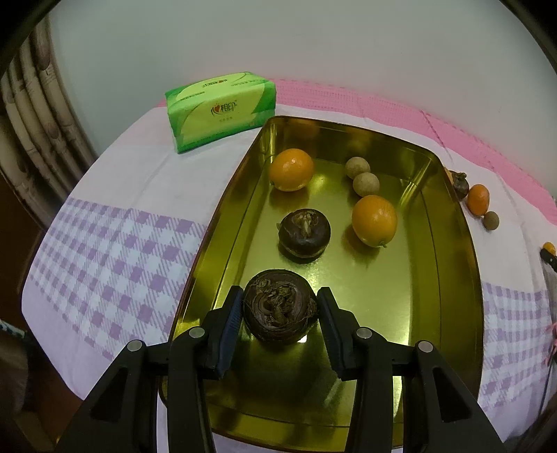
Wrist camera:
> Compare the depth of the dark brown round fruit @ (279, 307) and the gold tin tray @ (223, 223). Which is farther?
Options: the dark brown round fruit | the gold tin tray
the gold tin tray
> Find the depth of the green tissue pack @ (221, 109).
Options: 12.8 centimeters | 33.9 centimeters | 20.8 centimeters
20.8 centimeters
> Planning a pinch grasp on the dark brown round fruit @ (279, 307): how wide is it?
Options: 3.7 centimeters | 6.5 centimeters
3.7 centimeters
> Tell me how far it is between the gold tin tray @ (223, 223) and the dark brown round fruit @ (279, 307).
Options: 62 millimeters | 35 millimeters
62 millimeters
